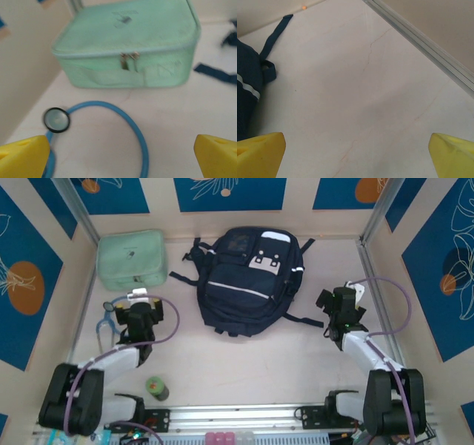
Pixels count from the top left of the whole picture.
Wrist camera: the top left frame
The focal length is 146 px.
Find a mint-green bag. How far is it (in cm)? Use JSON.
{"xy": [125, 48], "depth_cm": 21.6}
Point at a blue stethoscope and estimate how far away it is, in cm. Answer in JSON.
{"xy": [130, 121], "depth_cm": 22.9}
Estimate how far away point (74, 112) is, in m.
0.272
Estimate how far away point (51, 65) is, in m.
0.392
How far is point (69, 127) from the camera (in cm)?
25.2
